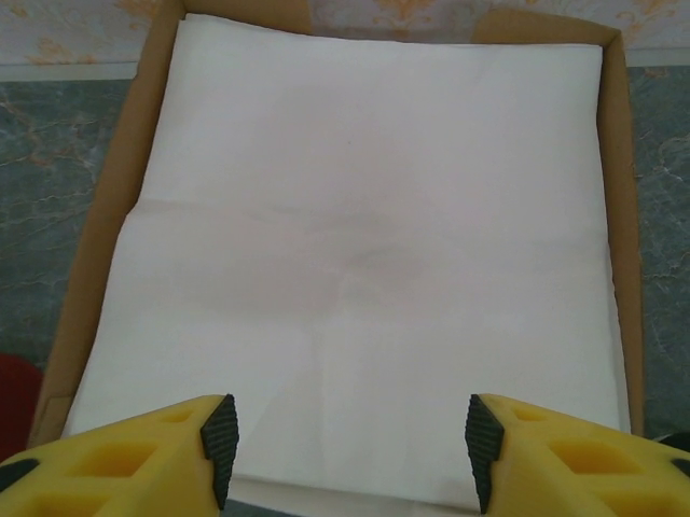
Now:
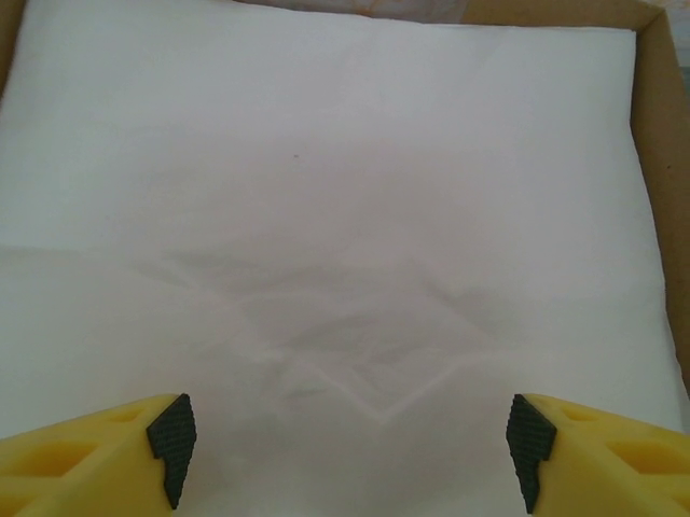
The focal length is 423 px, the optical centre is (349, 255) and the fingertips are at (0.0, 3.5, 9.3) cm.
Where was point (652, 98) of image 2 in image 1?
[611, 96]
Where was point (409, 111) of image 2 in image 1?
[428, 108]
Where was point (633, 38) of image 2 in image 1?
[600, 51]
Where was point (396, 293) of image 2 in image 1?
[413, 232]
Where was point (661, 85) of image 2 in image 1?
[617, 87]
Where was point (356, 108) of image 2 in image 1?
[390, 106]
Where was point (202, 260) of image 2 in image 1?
[284, 209]
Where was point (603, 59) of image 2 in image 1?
[575, 68]
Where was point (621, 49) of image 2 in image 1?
[591, 60]
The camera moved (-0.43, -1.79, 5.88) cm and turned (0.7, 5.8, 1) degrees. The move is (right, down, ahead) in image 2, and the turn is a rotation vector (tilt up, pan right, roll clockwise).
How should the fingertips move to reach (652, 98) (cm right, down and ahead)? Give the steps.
Same point in image 1: (611, 96)
Lens distortion: small
Corrected for the turn = (611, 96) rotated by (-0.7, -5.8, -1) degrees = (552, 106)
Disparity in x = 552 - 652 = -100 px
Pixels from centre = 552 - 349 = 203 px
Depth = (focal length * move right - pixels from centre * move ahead) / disparity = (423 * (-0.43) - 203 * 5.88) / (-100) = (-181.89 - 1193.64) / (-100) = -1375.53 / (-100) = 13.8 cm
Right of the camera ~ 10.1 cm
Down from the camera ~ -5.1 cm
From the fingertips = (right, down, depth) - fingertips = (10.1, -5.1, 13.8) - (0.0, 3.5, 9.3) = (10.1, -8.6, 4.5) cm
Would the fingertips close on that exact spot? no
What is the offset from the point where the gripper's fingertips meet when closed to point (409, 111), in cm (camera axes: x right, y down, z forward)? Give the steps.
Same point in image 1: (428, 108)
Lens distortion: small
Corrected for the turn = (428, 108) rotated by (-0.7, -5.8, -1) degrees = (382, 115)
Disparity in x = 382 - 409 = -27 px
Pixels from centre = 382 - 349 = 33 px
Depth = (focal length * move right - pixels from centre * move ahead) / disparity = (423 * (-0.43) - 33 * 5.88) / (-27) = (-181.89 - 194.04) / (-27) = -375.93 / (-27) = 13.9 cm
Right of the camera = (x - centre x) * depth / focal length = (409 - 349) * 13.9 / 423 = 2.0 cm
Down from the camera = (y - centre y) * depth / focal length = (111 - 255) * 13.9 / 423 = -4.7 cm
From the fingertips = (right, down, depth) - fingertips = (2.0, -4.7, 13.9) - (0.0, 3.5, 9.3) = (2.0, -8.2, 4.6) cm
Would the fingertips close on that exact spot? no
